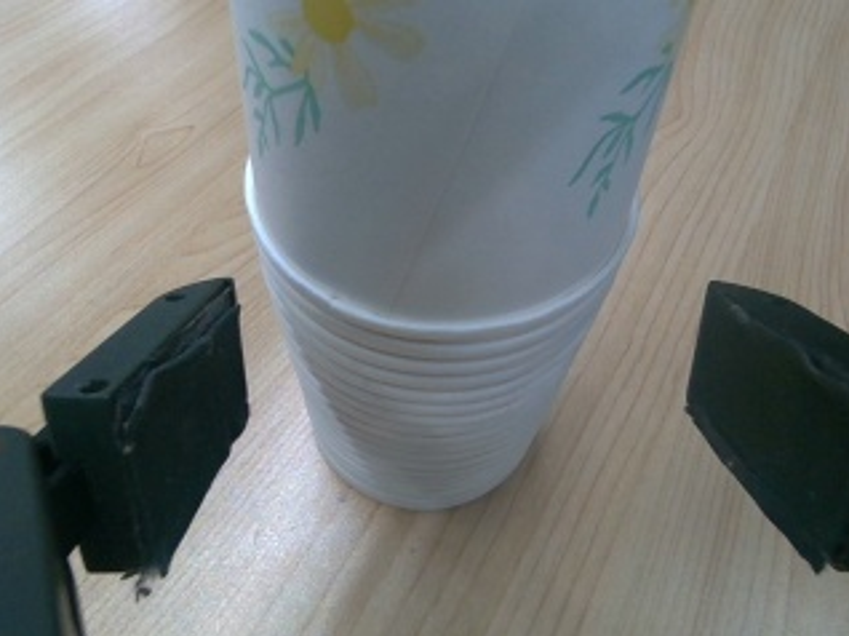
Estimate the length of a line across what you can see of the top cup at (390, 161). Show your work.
Actual size ~ 6.1 cm
Edges: (252, 161), (642, 161)
Size in pixels = 642 - 252 = 390 px
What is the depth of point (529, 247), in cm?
8.8
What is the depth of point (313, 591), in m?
0.156
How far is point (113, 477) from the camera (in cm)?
7.1
